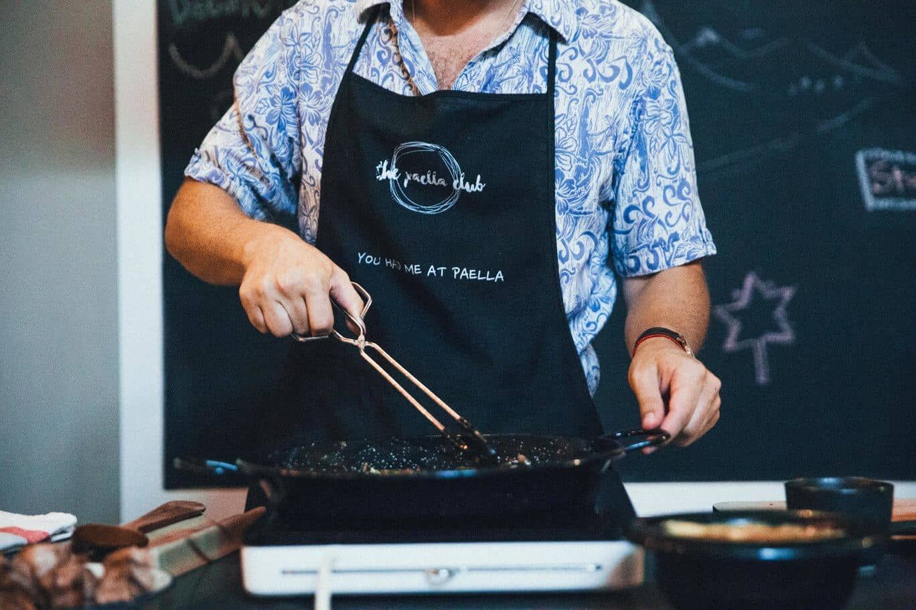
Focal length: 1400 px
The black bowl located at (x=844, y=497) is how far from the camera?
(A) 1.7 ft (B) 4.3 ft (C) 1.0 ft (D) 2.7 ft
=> (B) 4.3 ft
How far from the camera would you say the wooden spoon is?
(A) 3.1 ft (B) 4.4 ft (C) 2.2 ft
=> (B) 4.4 ft
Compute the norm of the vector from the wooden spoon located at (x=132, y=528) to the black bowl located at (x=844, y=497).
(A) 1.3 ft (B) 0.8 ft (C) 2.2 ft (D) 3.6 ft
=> (C) 2.2 ft
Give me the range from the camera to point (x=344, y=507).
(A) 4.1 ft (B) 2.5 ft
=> (A) 4.1 ft
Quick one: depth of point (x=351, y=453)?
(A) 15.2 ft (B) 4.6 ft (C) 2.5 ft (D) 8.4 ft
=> (B) 4.6 ft
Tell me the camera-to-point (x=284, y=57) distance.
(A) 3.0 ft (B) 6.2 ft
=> (B) 6.2 ft
